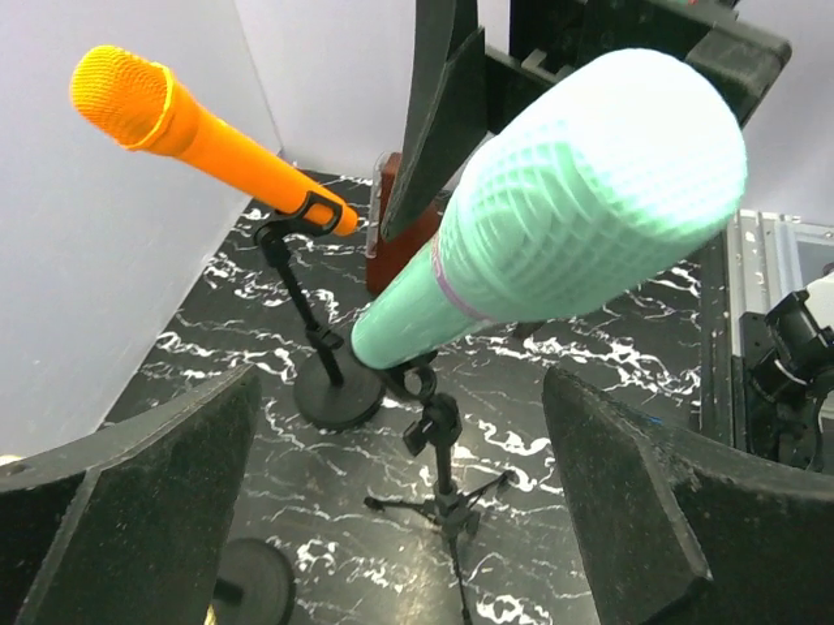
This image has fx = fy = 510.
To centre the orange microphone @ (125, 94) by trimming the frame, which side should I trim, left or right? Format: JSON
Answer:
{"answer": "right"}
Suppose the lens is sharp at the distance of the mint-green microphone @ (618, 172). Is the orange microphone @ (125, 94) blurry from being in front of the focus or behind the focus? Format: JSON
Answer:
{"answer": "behind the focus"}
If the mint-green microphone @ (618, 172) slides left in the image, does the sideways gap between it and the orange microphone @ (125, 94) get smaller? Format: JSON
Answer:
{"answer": "yes"}
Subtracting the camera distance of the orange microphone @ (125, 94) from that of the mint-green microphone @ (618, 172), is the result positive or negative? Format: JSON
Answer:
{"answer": "negative"}
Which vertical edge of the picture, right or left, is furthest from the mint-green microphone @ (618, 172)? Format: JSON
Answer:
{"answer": "left"}
